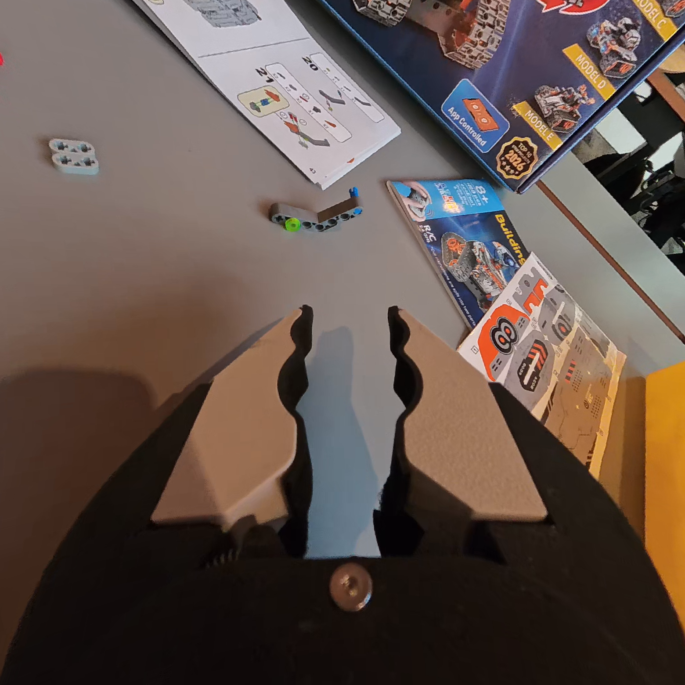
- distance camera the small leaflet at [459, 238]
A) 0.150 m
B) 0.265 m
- B
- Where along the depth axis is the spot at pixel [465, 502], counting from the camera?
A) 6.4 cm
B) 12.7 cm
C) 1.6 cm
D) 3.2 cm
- A
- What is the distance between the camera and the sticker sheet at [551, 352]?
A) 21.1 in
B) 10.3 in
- B
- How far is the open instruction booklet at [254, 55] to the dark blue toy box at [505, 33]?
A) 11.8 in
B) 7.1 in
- B
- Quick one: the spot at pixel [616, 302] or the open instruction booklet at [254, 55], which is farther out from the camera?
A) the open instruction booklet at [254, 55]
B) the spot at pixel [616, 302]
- B
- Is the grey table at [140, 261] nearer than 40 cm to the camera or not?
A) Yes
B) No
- A
